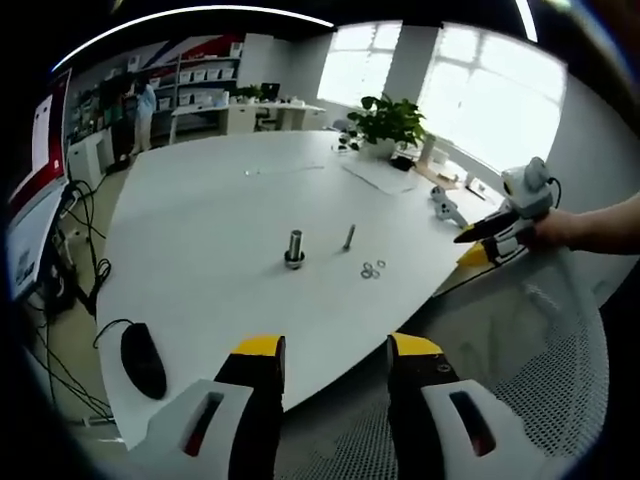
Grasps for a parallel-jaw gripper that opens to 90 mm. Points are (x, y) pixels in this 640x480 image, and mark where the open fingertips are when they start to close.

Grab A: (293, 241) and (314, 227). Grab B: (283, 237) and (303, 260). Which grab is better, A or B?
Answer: B

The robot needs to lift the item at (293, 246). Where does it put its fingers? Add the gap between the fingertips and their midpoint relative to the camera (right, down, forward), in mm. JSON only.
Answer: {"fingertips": [[283, 249], [305, 247]], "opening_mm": 38, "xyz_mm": [-63, 8, 344]}

